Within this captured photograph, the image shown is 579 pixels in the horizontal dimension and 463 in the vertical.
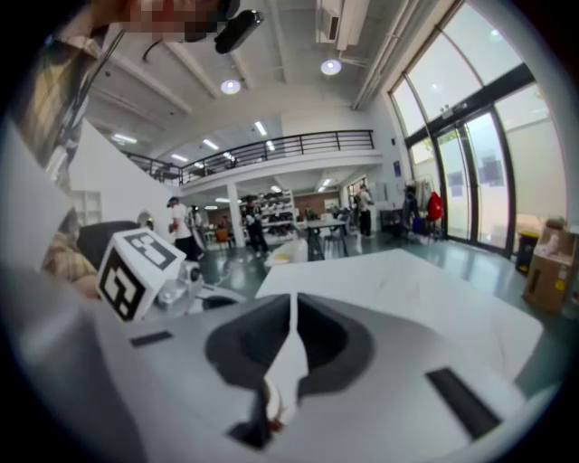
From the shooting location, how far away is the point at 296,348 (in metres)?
0.247

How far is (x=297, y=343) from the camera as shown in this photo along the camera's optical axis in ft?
0.857

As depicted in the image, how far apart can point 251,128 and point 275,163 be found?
3353 millimetres

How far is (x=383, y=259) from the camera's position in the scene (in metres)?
0.560

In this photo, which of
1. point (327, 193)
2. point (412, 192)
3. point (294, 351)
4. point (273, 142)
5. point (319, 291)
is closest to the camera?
point (294, 351)

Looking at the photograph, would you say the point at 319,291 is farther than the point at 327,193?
No

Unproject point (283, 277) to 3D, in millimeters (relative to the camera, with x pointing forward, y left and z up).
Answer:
(578, 43, -212)

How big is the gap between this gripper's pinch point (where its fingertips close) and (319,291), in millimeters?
380

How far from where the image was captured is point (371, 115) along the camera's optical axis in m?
3.564

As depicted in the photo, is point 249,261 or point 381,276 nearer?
point 381,276

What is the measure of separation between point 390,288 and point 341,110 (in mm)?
5959

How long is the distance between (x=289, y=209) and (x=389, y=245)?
3.136 metres

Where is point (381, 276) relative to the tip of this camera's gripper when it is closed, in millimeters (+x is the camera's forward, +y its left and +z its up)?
(335, -334, -123)

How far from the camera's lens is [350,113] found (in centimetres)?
390.5

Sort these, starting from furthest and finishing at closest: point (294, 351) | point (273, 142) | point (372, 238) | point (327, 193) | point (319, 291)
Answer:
point (327, 193), point (273, 142), point (372, 238), point (319, 291), point (294, 351)

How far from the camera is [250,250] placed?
4323mm

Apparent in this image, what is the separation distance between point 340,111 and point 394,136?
2286mm

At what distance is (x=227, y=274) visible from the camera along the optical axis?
2616 millimetres

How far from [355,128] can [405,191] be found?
297.6 cm

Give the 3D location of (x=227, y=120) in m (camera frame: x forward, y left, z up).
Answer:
(4.208, 2.579, 4.245)

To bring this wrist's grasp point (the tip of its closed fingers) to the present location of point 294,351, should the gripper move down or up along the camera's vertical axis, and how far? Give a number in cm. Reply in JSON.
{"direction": "down", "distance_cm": 21.7}

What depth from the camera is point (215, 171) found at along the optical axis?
511.8cm

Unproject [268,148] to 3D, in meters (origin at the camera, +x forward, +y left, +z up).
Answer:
(4.595, 0.932, 2.978)

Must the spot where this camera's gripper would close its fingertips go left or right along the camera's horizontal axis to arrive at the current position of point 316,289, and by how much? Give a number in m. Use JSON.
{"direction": "right", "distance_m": 0.087}

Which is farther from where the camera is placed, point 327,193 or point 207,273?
point 327,193

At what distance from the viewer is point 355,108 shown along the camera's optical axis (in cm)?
375.8

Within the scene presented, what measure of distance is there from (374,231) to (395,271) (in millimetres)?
4471
